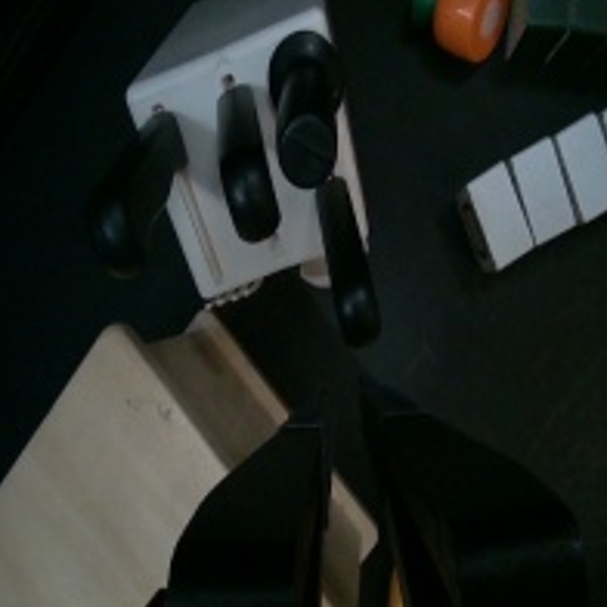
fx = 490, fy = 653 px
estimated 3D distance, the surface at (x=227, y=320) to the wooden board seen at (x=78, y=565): 0.129 metres
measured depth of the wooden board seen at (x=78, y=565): 0.195 metres
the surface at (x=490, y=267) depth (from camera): 0.245 metres
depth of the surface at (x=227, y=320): 0.293 metres
